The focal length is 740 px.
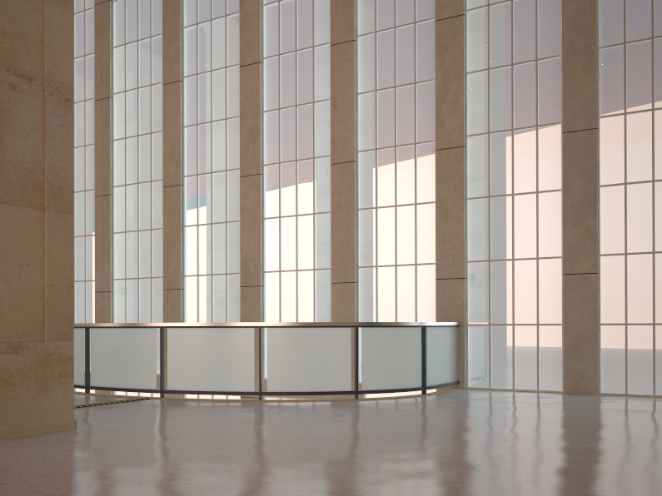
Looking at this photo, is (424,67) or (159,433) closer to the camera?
(159,433)

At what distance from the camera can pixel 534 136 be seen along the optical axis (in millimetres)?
19337

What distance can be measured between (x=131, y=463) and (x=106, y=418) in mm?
4706

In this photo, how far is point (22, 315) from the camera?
11047 mm

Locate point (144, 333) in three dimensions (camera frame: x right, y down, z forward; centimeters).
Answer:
(-438, 199, 1704)

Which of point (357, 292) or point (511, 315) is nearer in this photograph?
point (511, 315)

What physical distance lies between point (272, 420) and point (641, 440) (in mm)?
5956

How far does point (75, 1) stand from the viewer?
2840 cm

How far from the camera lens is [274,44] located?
2364 centimetres

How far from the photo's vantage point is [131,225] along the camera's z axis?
26.1 m

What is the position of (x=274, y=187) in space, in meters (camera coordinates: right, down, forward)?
(-1.77, -1.86, 23.17)

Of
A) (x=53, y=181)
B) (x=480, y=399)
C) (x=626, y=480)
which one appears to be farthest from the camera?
(x=480, y=399)

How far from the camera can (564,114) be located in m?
18.9

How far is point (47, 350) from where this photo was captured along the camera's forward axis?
1135 centimetres

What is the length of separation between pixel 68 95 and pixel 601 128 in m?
12.6

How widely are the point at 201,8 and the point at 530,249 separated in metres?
13.8

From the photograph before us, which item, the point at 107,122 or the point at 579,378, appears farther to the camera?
the point at 107,122

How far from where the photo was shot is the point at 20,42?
1145 cm

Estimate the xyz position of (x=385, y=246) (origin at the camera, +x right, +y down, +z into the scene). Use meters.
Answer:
(1.55, -0.02, 21.10)

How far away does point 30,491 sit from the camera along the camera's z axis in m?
7.19

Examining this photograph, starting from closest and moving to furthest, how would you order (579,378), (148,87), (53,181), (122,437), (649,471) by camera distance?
1. (649,471)
2. (122,437)
3. (53,181)
4. (579,378)
5. (148,87)

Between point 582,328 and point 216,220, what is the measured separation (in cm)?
1193

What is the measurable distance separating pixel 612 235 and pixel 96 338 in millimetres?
12794
